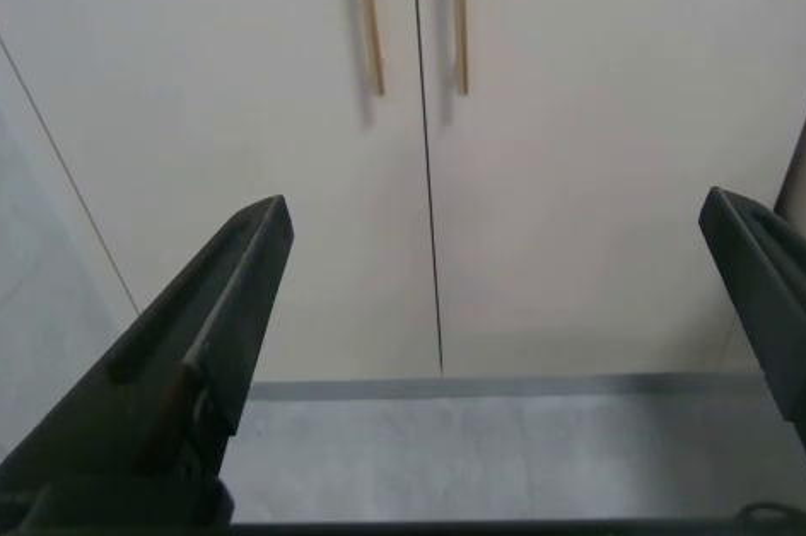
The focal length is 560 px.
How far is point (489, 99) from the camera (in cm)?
56.9
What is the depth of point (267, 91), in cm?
56.2
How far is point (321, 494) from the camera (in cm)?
82.6
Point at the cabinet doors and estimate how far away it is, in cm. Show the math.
Position in the image: (598, 125)
Endpoints: (429, 148), (793, 148)
Span in pixels = 793 - 429 = 364 px
Actual span ≈ 39.9 cm
Depth = focal length * actual span / span in pixels = 560 * 39.9 / 364 = 61.4 cm
